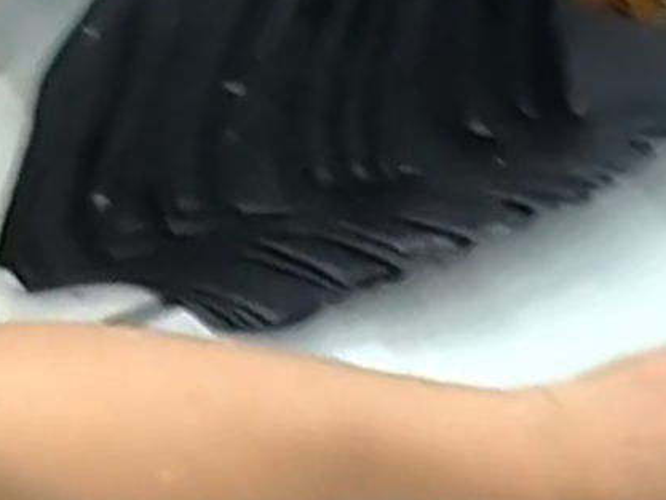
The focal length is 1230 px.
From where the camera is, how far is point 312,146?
522mm

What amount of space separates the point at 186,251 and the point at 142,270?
0.022m

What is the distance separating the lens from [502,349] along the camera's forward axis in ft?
1.880

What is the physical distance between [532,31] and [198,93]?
0.149 meters

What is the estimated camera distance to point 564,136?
559mm

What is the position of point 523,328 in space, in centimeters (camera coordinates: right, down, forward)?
(8.9, 3.7, 57.7)

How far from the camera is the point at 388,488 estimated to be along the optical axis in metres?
0.414

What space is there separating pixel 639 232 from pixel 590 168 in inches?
2.00

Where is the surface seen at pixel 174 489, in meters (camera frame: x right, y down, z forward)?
(-0.048, 0.073, 0.382)

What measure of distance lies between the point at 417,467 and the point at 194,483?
7.6cm

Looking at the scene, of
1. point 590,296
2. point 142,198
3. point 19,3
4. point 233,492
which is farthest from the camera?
point 19,3

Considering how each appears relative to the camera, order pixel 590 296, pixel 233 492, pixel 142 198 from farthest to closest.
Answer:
pixel 590 296 > pixel 142 198 > pixel 233 492

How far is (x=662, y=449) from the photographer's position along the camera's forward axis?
1.418ft

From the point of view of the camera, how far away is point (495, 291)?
1.894 feet

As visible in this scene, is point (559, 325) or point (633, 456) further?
point (559, 325)

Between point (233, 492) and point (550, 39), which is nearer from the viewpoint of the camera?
point (233, 492)

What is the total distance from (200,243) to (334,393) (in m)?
0.174

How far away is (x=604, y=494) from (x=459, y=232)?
0.499ft

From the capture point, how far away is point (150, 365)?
1.251 feet

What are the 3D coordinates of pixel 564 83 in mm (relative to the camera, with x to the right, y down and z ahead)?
(104, -74, 548)

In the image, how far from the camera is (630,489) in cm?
43.1

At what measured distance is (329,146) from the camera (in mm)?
523

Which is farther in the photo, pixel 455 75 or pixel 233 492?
pixel 455 75
